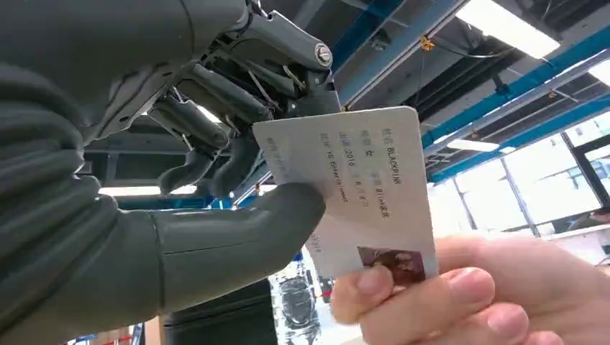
Q1. distance from camera to point (x=188, y=320)? Round it.
A1. 49cm

